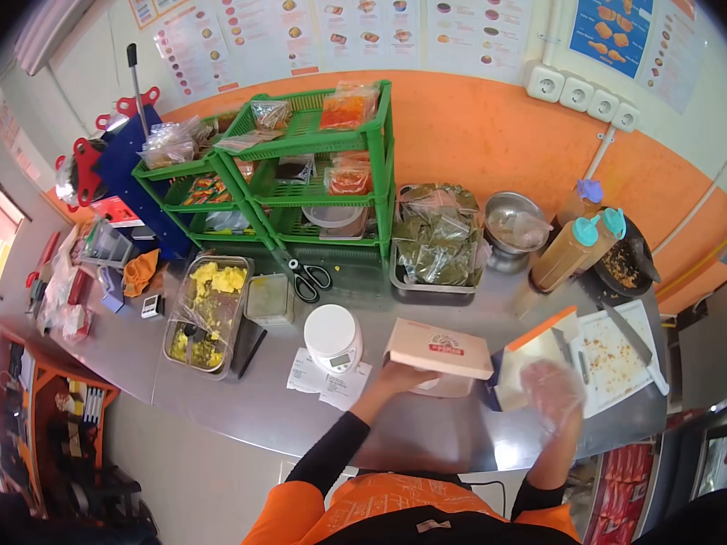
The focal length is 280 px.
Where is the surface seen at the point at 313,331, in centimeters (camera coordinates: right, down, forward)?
(-10.5, 12.4, 57.7)

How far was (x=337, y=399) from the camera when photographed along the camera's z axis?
0.529 meters

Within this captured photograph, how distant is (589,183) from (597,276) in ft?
0.945

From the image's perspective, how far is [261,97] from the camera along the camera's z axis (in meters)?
0.486

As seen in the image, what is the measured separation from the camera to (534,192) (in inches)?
29.37

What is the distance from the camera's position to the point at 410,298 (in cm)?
66.3

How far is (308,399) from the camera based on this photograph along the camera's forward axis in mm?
535

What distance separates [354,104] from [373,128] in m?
0.127

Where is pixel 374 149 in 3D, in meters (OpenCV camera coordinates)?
(0.016, -0.188, 0.398)

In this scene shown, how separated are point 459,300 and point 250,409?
55.0 cm

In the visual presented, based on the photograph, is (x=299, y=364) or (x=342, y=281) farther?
(x=342, y=281)

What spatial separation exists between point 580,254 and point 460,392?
366mm

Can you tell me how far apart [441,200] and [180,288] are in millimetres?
704

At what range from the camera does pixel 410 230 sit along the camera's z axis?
0.647m

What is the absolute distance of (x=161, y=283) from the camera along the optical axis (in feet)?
2.548

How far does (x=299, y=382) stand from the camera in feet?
1.812

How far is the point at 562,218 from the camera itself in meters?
0.581

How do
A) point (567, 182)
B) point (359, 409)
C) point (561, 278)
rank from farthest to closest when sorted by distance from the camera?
point (567, 182) > point (561, 278) > point (359, 409)

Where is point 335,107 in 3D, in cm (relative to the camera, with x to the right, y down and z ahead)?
(-5.4, -30.5, 45.4)

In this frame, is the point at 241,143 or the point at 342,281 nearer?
the point at 241,143

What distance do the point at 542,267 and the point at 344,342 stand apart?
0.485 meters

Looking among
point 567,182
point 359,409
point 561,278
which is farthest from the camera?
point 567,182
